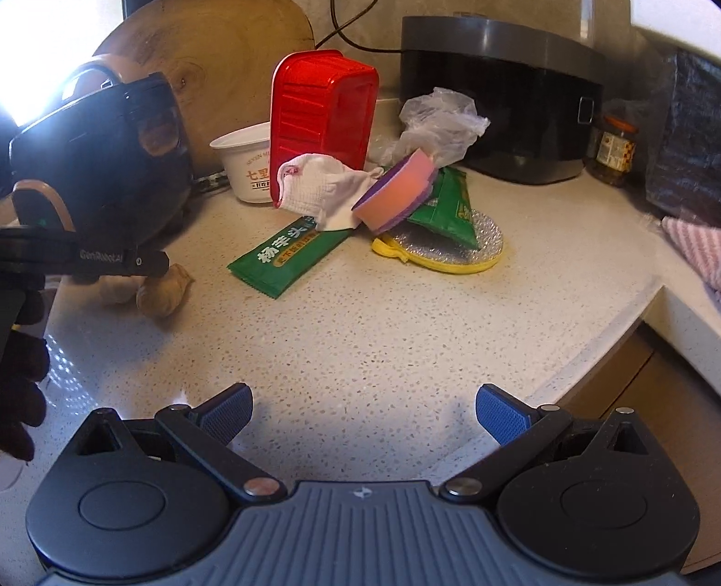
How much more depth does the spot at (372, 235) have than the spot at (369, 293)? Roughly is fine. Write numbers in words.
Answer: six centimetres
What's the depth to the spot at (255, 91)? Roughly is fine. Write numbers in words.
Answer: forty centimetres
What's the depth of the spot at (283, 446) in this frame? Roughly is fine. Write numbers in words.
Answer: seventeen centimetres
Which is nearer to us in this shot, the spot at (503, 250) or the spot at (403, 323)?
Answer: the spot at (403, 323)
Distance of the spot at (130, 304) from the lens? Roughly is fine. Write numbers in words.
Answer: twenty-six centimetres
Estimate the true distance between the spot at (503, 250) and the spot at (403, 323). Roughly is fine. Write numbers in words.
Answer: fourteen centimetres
